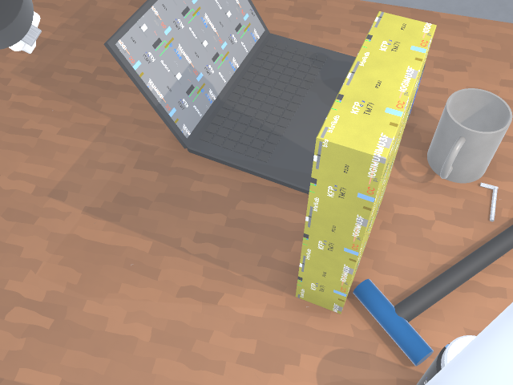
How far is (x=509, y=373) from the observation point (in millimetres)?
237

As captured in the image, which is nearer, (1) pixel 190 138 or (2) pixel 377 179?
(2) pixel 377 179

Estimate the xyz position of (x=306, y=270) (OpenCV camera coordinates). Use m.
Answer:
(0.057, 0.089, 0.623)

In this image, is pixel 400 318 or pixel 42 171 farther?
pixel 42 171

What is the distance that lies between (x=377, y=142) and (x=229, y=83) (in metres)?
0.49

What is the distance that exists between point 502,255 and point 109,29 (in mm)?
765

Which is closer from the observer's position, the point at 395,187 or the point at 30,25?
the point at 30,25

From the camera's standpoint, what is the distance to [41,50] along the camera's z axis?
974 millimetres

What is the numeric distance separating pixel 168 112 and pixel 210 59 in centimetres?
13.1

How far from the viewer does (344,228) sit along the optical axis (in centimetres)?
53.3

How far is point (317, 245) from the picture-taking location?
573 millimetres

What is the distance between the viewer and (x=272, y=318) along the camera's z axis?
66.5cm

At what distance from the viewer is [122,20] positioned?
102.7cm

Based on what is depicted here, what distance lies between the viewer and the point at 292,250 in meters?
0.72

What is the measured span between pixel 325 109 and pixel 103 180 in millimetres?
357

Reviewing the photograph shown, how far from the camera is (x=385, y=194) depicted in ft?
2.56

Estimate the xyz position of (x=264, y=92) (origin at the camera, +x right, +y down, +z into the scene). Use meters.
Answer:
(0.014, -0.162, 0.890)
